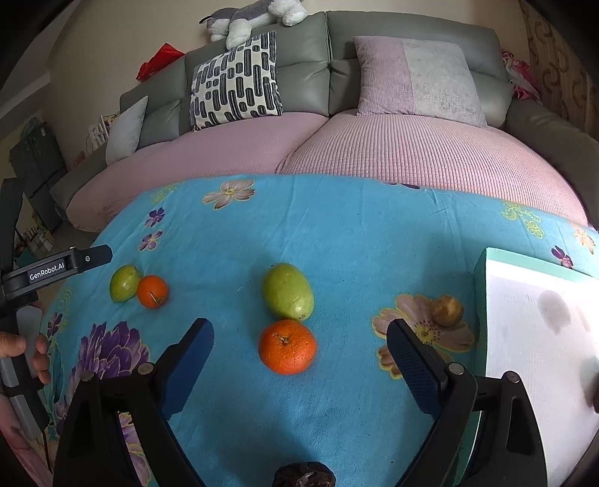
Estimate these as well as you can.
How far from the camera would you say pixel (305, 411) is?
A) 0.127 meters
B) 0.220 meters
C) 0.074 meters
A) 0.127 meters
Which is farther away in this picture, pixel (182, 226) or pixel (105, 218)?
A) pixel (105, 218)
B) pixel (182, 226)
A) pixel (105, 218)
Report the depth value at pixel (219, 219).
A) 0.289 meters
B) 0.478 meters
A) 0.289 meters
Find the real distance, not the image one, between pixel (177, 81) and pixel (182, 226).
A) 2.300 meters
B) 4.302 meters
C) 1.230 meters
D) 0.658 meters
C) 1.230 meters
